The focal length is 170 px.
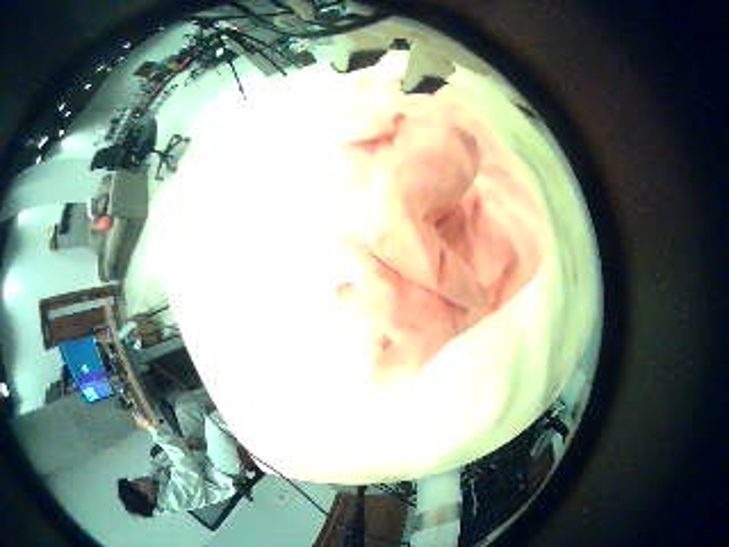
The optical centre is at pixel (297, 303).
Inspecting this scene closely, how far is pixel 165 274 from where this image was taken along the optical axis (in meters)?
0.335

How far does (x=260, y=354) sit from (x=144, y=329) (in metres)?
2.497

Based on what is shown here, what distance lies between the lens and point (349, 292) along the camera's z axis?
178mm

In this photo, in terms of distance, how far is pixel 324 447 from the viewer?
235mm

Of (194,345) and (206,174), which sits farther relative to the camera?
(194,345)

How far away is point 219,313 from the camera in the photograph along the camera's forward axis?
0.269 metres

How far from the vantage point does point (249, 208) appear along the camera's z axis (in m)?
0.212

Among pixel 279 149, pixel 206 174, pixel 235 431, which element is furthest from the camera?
pixel 235 431

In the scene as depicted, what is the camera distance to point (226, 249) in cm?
24.0

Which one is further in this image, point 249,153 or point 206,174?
point 206,174

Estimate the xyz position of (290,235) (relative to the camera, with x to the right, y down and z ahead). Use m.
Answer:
(-0.009, -0.081, 0.195)

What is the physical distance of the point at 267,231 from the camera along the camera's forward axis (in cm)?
20.7

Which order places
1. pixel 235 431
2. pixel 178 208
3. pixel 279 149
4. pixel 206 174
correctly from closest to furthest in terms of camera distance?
pixel 279 149 < pixel 206 174 < pixel 178 208 < pixel 235 431

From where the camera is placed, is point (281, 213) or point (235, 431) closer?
point (281, 213)

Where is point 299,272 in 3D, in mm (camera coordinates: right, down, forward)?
(2, -37, 199)

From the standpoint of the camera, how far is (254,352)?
252 millimetres

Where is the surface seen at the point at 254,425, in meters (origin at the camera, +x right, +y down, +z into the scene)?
(-0.089, 0.249, 0.296)

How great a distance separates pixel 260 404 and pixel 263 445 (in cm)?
13.9

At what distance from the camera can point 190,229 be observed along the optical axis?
0.889ft

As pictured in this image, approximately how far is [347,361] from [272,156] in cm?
28.6

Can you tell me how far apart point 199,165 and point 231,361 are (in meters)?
0.381

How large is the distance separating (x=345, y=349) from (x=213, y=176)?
0.342 m

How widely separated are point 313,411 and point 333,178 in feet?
1.009
